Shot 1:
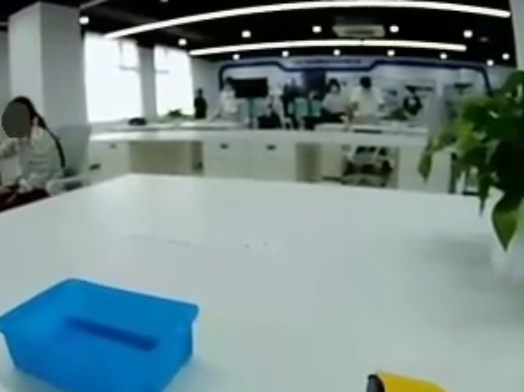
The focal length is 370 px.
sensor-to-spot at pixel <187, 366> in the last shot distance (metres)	0.32
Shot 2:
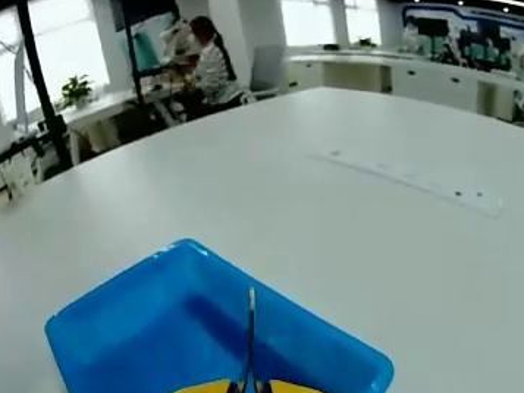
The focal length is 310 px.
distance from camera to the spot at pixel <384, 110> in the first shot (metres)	5.22
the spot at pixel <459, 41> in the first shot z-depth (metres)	4.71
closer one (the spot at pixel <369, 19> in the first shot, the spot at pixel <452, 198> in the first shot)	spot at pixel <452, 198> in the first shot
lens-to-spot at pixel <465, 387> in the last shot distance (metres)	0.13
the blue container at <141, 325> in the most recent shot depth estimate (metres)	0.20
